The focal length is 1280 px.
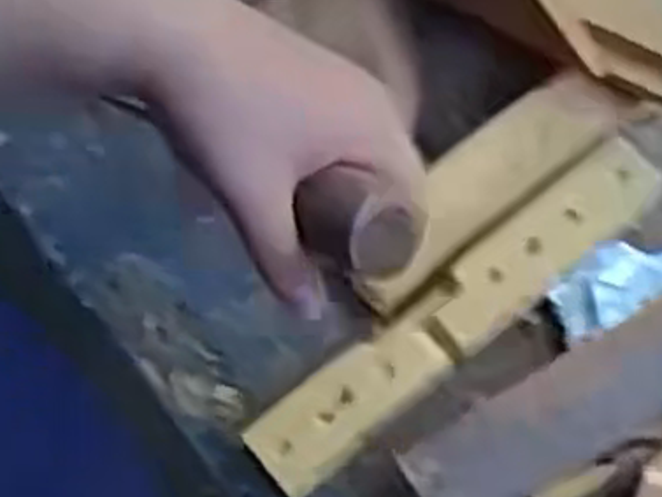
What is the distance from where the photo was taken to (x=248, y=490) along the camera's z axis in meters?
0.737

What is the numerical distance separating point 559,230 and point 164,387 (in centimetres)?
25.2

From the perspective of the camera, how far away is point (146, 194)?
80.9 centimetres

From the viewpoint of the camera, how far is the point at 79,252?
0.808 metres

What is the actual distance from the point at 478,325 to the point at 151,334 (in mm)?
200

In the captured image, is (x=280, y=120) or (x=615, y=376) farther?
(x=615, y=376)

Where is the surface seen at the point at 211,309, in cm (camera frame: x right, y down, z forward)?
(-7.1, 3.7, 77.4)

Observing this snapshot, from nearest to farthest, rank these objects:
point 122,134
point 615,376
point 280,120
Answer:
point 280,120 < point 615,376 < point 122,134

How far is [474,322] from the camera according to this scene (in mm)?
736

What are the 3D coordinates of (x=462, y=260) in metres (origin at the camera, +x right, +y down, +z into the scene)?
(0.077, 0.007, 0.746)

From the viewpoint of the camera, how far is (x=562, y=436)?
0.693 metres

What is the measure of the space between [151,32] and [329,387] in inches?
12.80

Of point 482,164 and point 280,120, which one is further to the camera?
point 482,164

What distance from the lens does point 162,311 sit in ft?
2.589

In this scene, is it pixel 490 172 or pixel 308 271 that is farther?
pixel 490 172

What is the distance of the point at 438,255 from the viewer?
755 mm

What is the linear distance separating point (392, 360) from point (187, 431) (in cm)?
12.7

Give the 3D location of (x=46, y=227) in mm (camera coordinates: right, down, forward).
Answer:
(-175, -12, 818)

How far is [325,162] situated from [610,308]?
340 mm

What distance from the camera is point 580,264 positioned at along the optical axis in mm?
752

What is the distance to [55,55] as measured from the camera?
0.446m

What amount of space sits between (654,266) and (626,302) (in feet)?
0.102

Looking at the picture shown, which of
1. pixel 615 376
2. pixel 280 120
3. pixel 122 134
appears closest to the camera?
pixel 280 120
